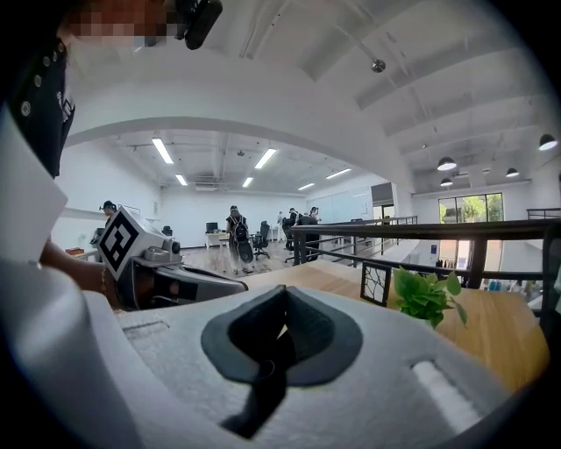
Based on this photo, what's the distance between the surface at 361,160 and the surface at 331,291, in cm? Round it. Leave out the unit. 262
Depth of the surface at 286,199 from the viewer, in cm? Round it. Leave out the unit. 589
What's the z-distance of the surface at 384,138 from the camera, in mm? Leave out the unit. 2856
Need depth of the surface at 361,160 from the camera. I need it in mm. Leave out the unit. 2239
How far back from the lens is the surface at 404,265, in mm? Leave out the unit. 577
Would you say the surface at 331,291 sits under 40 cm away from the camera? no
